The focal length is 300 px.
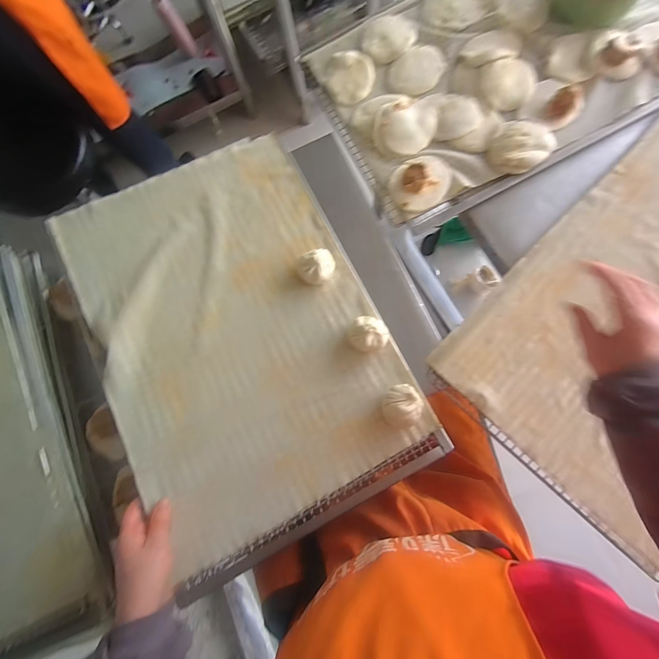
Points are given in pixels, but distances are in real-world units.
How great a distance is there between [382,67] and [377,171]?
0.197 m

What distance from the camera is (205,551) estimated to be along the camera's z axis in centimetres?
38.2

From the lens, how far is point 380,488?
1.368ft

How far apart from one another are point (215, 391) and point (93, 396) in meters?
0.261

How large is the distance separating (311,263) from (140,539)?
0.413 meters

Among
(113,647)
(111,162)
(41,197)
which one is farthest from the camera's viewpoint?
(111,162)

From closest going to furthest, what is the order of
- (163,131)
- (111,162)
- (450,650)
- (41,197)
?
(450,650), (41,197), (111,162), (163,131)

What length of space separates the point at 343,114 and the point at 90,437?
0.701 meters

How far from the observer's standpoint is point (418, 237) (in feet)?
3.572

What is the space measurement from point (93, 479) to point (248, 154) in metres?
0.595

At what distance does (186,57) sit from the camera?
1.335 meters

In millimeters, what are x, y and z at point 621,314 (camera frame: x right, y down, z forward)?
(311, -16, 323)

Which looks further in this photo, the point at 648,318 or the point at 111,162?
the point at 111,162

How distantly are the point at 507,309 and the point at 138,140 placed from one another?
1255 millimetres

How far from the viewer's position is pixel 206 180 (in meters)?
0.516

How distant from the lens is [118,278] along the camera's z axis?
47.0 centimetres

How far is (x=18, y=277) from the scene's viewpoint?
0.517 metres

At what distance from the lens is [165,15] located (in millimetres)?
1189

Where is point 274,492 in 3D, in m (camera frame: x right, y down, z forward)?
(-0.073, 0.219, 0.407)

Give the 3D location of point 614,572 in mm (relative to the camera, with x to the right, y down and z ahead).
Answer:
(652, 556, 696)

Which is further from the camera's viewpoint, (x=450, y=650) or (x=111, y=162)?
(x=111, y=162)

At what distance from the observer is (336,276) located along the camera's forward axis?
487mm
